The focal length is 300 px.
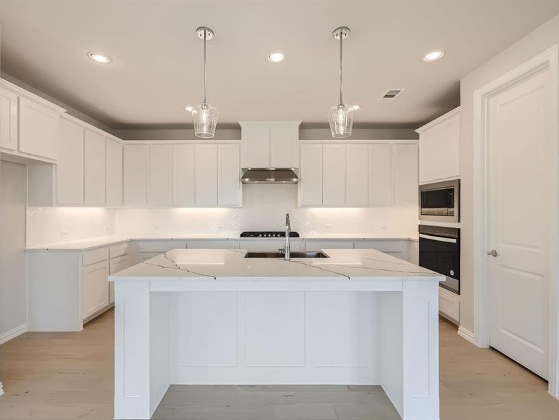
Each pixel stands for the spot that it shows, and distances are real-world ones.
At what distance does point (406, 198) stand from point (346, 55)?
8.85 ft

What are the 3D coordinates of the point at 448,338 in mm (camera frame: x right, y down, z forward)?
(1716, 1301, 3062)

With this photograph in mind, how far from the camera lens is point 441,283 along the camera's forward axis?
3.45 m

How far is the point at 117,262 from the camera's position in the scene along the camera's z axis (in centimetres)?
397

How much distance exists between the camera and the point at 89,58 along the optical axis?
8.68ft

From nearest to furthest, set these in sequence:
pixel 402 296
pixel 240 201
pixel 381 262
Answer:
pixel 402 296 < pixel 381 262 < pixel 240 201

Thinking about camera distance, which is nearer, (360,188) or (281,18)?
(281,18)

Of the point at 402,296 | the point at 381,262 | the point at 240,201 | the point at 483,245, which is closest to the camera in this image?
the point at 402,296

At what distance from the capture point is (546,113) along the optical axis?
227cm

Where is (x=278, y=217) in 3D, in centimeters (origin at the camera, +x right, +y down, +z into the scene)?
(-2, 12, 492)

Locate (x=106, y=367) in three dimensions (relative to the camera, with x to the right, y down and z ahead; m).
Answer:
(-1.46, 1.32, 2.48)

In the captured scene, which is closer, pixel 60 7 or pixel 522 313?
pixel 60 7

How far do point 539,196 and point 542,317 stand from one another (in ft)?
3.02

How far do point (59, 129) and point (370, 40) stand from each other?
3.27 meters

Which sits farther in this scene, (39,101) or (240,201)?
(240,201)

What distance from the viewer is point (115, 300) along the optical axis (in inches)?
69.4

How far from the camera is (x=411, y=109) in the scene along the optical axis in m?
4.09

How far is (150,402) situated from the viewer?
1.85 meters

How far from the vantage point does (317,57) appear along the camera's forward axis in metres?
2.66

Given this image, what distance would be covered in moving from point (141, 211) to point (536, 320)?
5089 millimetres

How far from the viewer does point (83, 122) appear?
3649 mm

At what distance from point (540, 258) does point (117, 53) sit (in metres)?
3.82

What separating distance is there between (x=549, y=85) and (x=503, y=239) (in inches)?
49.1
